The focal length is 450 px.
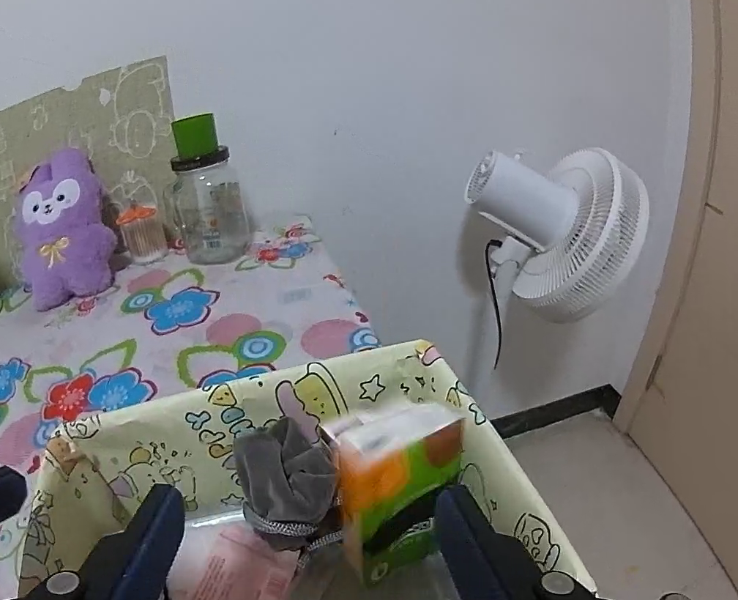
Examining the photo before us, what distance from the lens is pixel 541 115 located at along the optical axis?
2.420ft

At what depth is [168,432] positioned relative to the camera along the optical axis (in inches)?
7.49

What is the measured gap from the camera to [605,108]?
76.3 centimetres

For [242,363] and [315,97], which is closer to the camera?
[242,363]

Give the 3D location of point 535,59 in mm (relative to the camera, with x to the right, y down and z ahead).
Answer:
(302, -432, 682)

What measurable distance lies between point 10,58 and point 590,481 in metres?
1.522

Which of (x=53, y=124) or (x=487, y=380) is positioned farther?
(x=487, y=380)

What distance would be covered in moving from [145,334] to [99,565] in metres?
0.391

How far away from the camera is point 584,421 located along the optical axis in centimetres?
124.1

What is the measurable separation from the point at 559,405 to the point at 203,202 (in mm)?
1080

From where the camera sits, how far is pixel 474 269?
85.3cm

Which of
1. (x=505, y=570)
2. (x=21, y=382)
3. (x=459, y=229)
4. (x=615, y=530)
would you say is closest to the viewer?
(x=505, y=570)

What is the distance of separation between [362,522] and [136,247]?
0.530 meters

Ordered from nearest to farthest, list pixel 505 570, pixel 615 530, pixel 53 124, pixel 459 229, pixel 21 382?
pixel 505 570, pixel 21 382, pixel 53 124, pixel 459 229, pixel 615 530

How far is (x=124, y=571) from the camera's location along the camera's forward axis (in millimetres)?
66

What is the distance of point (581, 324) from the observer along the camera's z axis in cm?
103.2

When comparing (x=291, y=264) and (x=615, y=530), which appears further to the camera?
(x=615, y=530)

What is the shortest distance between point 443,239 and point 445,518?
0.729 m

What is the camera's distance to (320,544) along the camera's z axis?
185 mm

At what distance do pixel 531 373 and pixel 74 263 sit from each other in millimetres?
990

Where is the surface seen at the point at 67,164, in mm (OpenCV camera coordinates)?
(-402, -208, 506)

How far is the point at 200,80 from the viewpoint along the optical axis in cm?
55.6

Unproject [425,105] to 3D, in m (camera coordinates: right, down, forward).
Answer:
(0.096, -0.314, 0.676)
